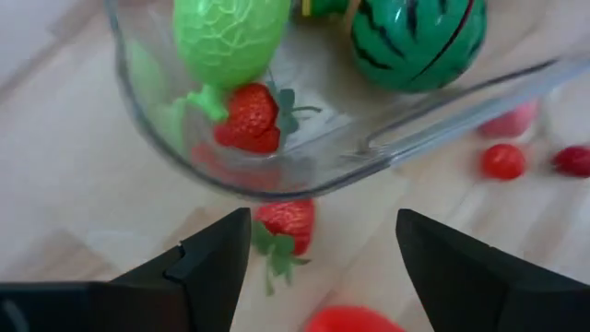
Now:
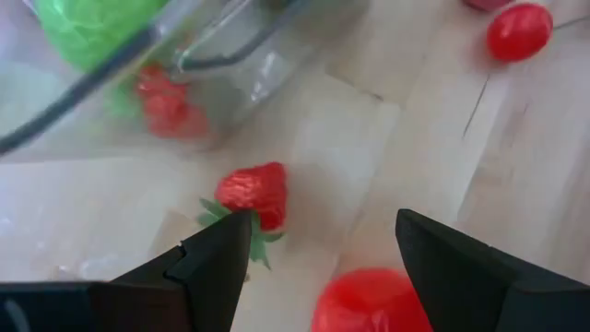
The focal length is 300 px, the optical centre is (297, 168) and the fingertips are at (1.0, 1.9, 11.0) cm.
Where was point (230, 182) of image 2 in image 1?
[280, 207]
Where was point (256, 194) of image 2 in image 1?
[301, 224]
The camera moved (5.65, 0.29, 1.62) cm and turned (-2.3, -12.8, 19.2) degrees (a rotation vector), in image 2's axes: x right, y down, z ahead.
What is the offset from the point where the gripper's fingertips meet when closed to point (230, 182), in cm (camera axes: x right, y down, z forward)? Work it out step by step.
Same point in image 1: (280, 207)
Lens distortion: small
Without the rotation = (280, 207) rotated by (2.3, 12.8, -19.2) degrees = (358, 188)
Shift in x = 358 - 230 = 128 px
Pixels from centre = 358 - 297 = 61 px
Depth = (focal length × move right - pixels from centre × move ahead) / shift = (300 × 5.65 - 61 × 1.62) / 128 = (1695 - 98.82) / 128 = 1596.18 / 128 = 12.5 cm
Right of the camera = (x - centre x) × depth / focal length = (230 - 297) × 12.5 / 300 = -2.8 cm
Down from the camera = (y - centre y) × depth / focal length = (182 - 168) × 12.5 / 300 = 0.6 cm
From the fingertips = (right, down, depth) - fingertips = (-2.8, 0.6, 12.5) - (1.0, 1.9, 11.0) = (-3.8, -1.3, 1.5) cm
If I closed now, would that point be between the fingertips? no
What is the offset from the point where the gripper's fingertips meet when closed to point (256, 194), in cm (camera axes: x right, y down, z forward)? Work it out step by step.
Same point in image 1: (301, 224)
Lens distortion: small
Without the rotation = (301, 224) rotated by (2.3, 12.8, -19.2) degrees = (385, 198)
Shift in x = 385 - 256 = 129 px
Pixels from centre = 385 - 297 = 88 px
Depth = (focal length × move right - pixels from centre × move ahead) / shift = (300 × 5.65 - 88 × 1.62) / 129 = (1695 - 142.56) / 129 = 1552.44 / 129 = 12.0 cm
Right of the camera = (x - centre x) × depth / focal length = (256 - 297) × 12.0 / 300 = -1.6 cm
Down from the camera = (y - centre y) × depth / focal length = (194 - 168) × 12.0 / 300 = 1.0 cm
From the fingertips = (right, down, depth) - fingertips = (-1.6, 1.0, 12.0) - (1.0, 1.9, 11.0) = (-2.6, -0.9, 1.0) cm
If I closed now, would that point be between the fingertips? maybe
